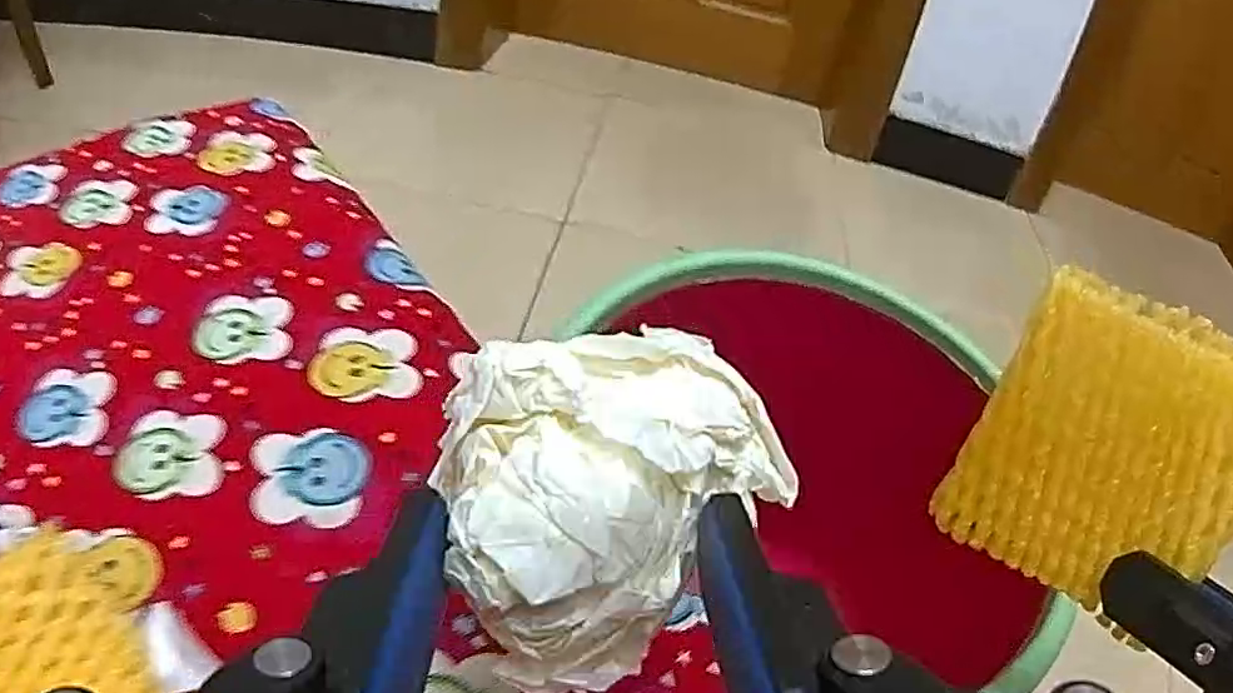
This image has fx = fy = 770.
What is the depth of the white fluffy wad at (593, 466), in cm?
11.6
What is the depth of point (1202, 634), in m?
0.119
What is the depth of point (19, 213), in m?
0.294
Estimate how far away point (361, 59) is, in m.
1.633
